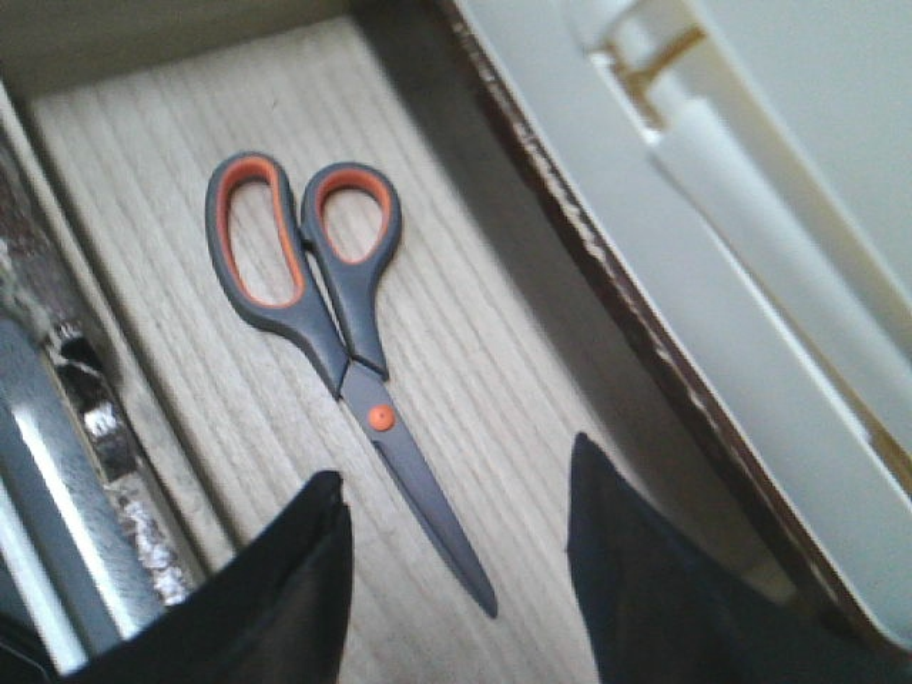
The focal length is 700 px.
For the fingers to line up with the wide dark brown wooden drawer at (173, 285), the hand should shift 10.8 cm left.
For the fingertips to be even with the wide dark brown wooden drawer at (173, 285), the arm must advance 15.2 cm.
